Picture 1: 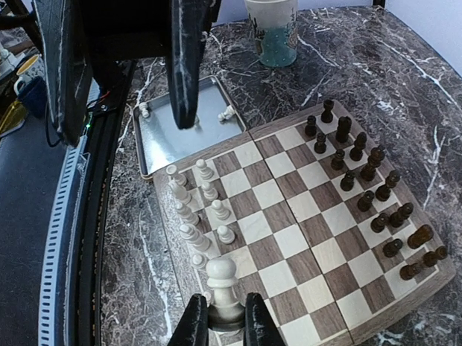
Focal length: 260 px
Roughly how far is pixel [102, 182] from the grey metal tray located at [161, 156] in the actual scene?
~11 centimeters.
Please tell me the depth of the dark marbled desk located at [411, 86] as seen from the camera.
~37 centimeters.
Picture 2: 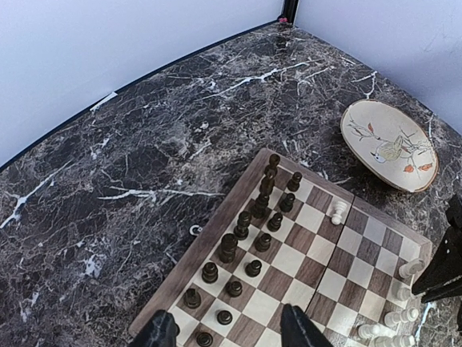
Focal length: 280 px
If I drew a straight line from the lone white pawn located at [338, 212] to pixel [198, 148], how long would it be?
~21 centimeters.
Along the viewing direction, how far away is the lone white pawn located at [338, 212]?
~32 centimeters.
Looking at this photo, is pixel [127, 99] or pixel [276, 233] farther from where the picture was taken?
Pixel [127, 99].
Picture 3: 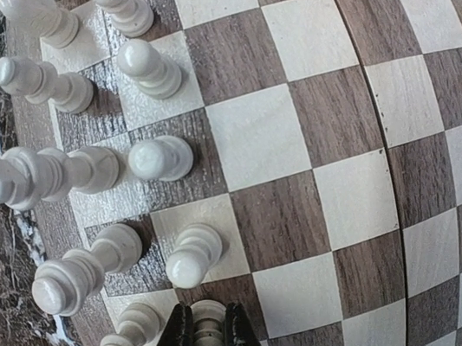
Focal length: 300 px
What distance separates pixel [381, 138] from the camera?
~10 centimeters.
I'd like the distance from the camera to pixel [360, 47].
~10 centimeters.
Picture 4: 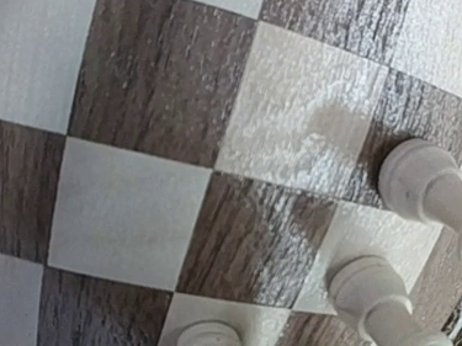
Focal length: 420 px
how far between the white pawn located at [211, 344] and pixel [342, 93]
~6 centimeters.
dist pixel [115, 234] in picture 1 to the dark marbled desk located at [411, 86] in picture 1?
~55 centimeters.
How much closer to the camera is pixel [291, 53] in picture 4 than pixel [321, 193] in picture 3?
2 centimeters.
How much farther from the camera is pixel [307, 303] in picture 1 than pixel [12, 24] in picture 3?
11 centimeters.
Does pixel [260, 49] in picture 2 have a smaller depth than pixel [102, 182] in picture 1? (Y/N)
N.
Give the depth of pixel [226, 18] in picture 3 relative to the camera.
~10 centimeters.
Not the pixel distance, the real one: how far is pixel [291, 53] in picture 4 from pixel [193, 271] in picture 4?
~5 centimeters.
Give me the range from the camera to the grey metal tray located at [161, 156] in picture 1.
~38 centimeters.
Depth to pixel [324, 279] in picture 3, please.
~10 centimeters.
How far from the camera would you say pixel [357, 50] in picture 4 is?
~8 centimeters.
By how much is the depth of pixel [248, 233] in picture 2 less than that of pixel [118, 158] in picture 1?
11 centimeters.
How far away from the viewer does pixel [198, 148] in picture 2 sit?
~40 centimeters.
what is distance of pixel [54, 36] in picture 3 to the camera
~9 centimeters.
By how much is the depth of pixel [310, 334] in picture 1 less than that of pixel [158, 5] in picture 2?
23 centimeters.
